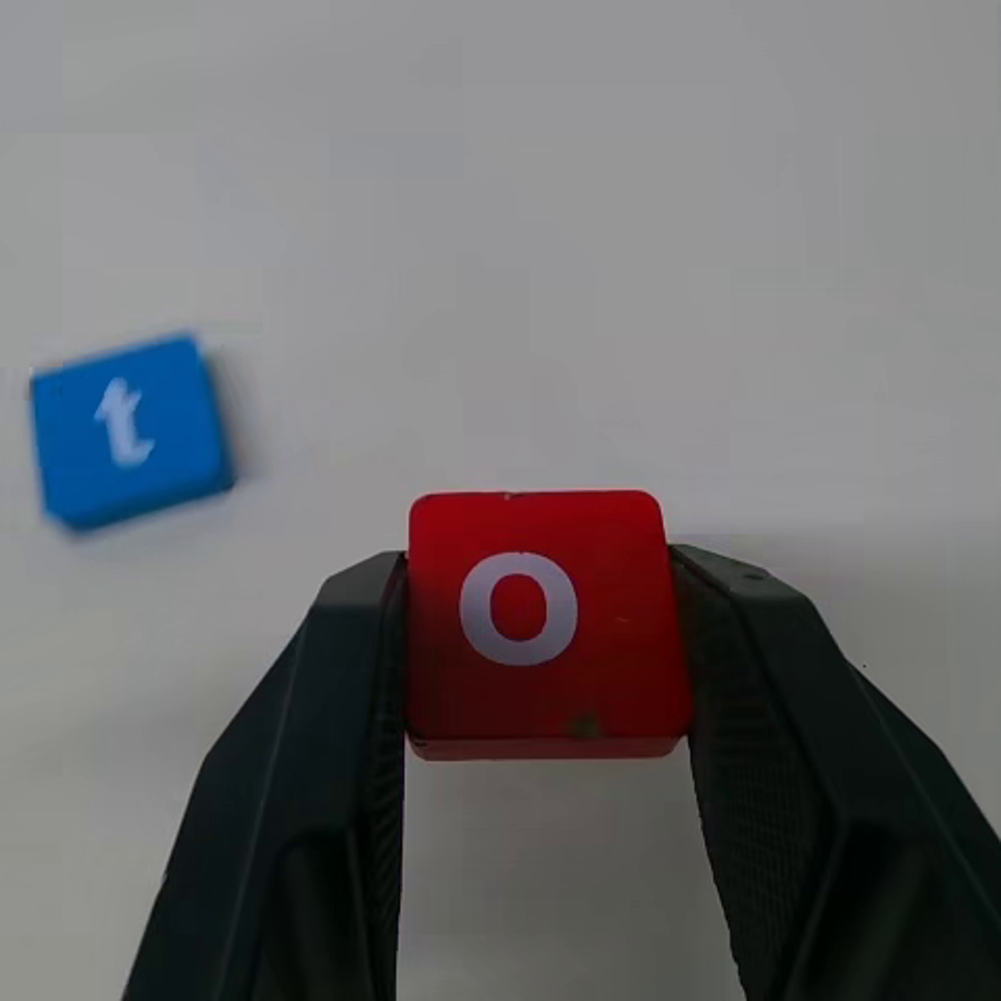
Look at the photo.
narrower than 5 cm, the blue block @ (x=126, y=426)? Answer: Yep
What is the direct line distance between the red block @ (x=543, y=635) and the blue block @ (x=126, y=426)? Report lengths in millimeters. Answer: Just about 92 mm.
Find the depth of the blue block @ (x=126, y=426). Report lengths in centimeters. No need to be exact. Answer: Looks like 15 cm.
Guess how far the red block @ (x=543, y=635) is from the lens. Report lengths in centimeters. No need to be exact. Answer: 9 cm.
